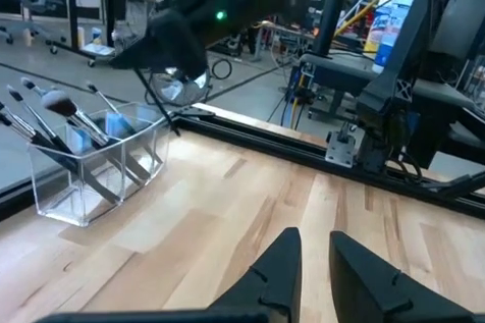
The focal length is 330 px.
1. Along the horizontal axis, is the makeup brush at (58,103) left of the end effector? Return a boolean.
true
2. With this view, which vertical direction should the gripper go to avoid bumping into the makeup brush at (58,103)?
down
3. In this photo, which way must the thin dark brush handle at (69,164) travel vertically to reach the makeup brush at (58,103): up or down?
up
4. gripper needs to avoid the thin dark brush handle at (69,164) — move left or right?
right
